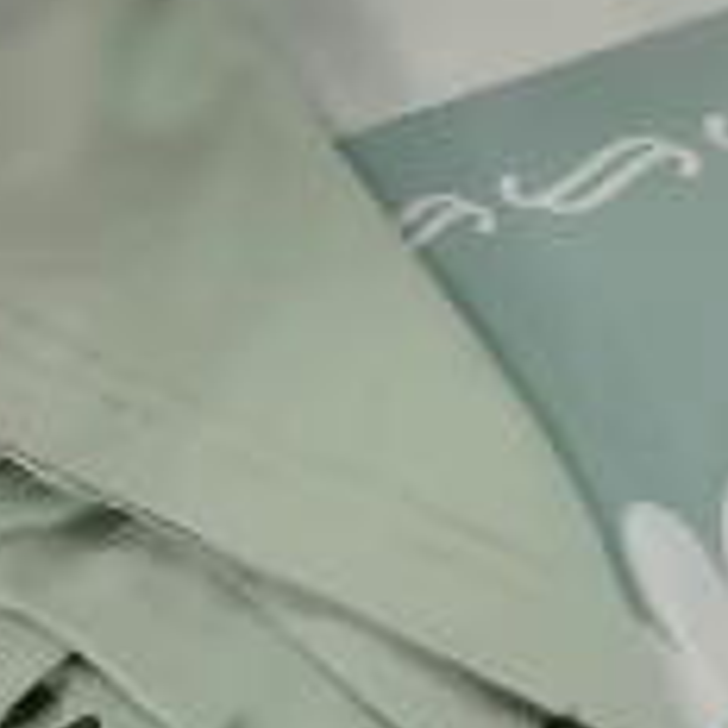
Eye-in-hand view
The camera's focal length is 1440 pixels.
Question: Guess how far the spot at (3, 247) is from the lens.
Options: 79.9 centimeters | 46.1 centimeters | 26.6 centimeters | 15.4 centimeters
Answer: 26.6 centimeters

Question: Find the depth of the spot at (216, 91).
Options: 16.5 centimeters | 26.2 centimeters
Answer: 26.2 centimeters

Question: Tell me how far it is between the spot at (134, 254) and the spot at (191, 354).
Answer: 2.1 centimeters

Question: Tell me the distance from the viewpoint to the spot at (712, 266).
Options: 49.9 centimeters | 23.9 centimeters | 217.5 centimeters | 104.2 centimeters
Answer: 23.9 centimeters

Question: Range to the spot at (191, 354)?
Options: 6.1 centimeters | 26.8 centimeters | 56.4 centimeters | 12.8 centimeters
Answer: 26.8 centimeters

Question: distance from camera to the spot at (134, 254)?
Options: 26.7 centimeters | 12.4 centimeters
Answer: 26.7 centimeters

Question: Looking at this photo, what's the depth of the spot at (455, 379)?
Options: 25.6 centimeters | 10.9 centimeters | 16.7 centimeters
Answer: 25.6 centimeters

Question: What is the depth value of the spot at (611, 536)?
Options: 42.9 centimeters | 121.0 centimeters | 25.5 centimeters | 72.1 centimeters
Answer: 25.5 centimeters

